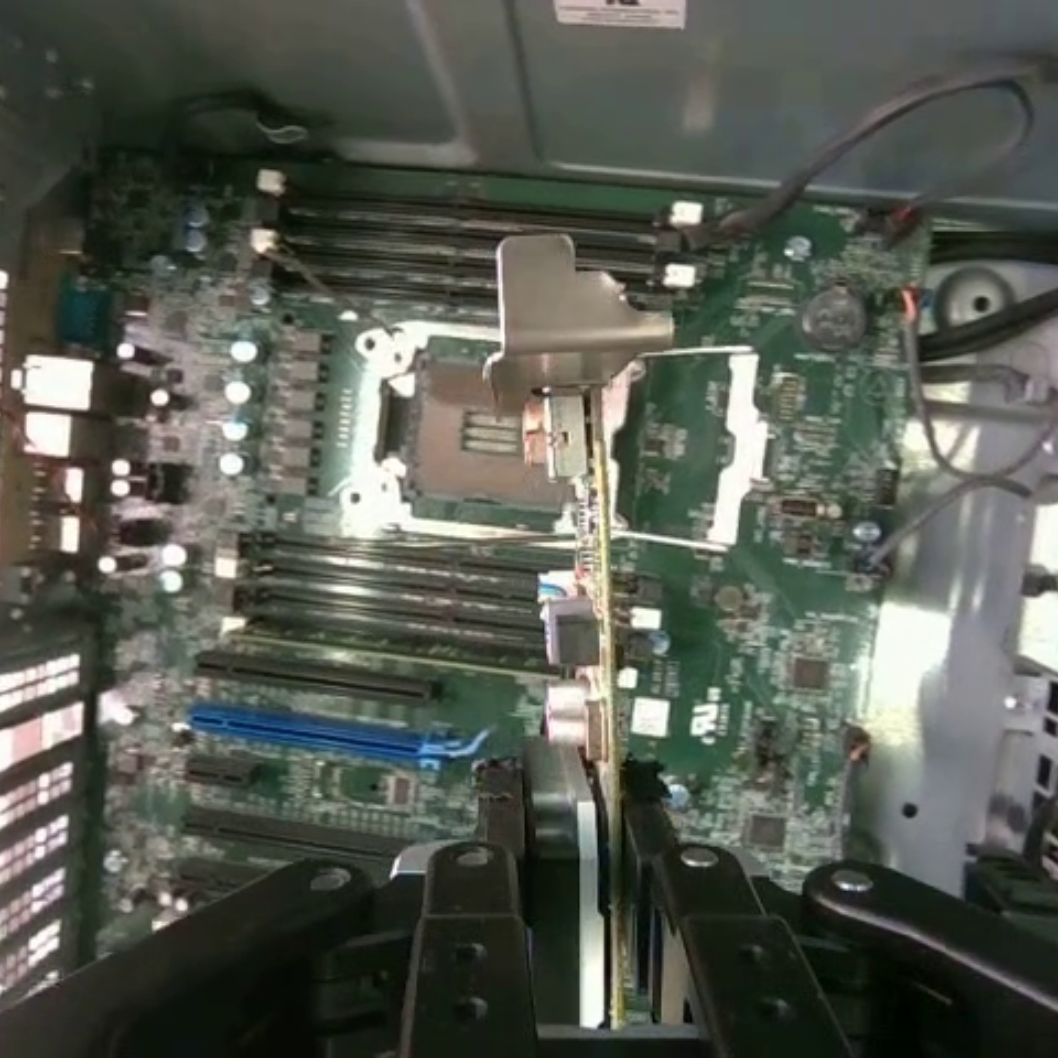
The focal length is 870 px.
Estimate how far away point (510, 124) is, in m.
0.268
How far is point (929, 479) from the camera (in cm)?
30.0
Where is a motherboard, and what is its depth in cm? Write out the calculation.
Position in the image: (362, 596)
Opposite edges: (106, 551), (879, 580)
Span in the image = √((879 − 106)² + (580 − 551)²) = 774 px
Real span ≈ 28.1 cm
Depth = focal length × real span / span in the image = 870 × 28.1 / 774 = 31.6 cm
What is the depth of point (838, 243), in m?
0.296
